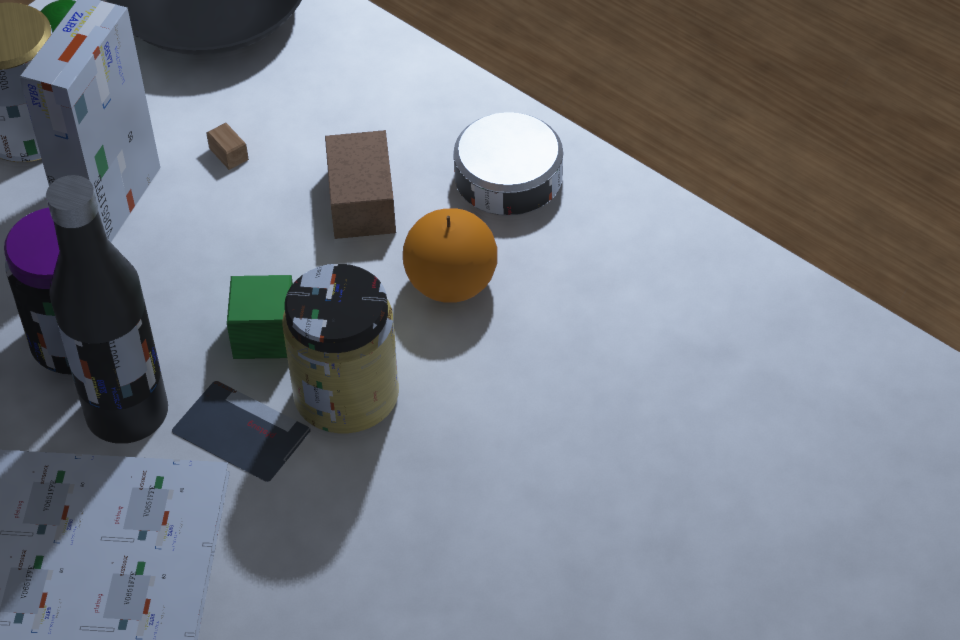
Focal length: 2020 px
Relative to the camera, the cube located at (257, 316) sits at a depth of 1.45 m.
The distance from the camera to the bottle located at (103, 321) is 1.33 m.
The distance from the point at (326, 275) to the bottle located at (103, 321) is 0.16 m.
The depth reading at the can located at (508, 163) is 1.55 m.
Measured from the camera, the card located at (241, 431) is 1.44 m away.
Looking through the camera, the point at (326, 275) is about 1.39 m away.
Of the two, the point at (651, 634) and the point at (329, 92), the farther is the point at (329, 92).
